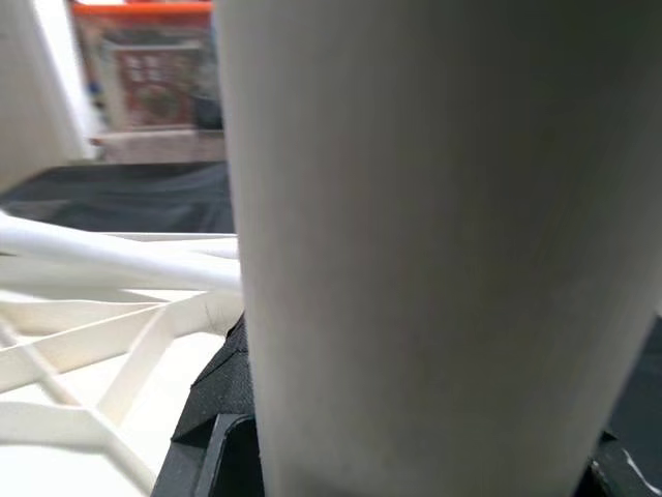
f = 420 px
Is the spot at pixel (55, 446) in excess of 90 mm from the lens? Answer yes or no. yes
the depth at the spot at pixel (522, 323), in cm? 4.7 cm
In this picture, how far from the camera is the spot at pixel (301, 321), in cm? 5.4 cm
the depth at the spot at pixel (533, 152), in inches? 1.6 in
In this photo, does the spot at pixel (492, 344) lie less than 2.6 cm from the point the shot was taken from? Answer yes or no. no
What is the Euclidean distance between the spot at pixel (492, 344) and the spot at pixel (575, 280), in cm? 1.1 cm
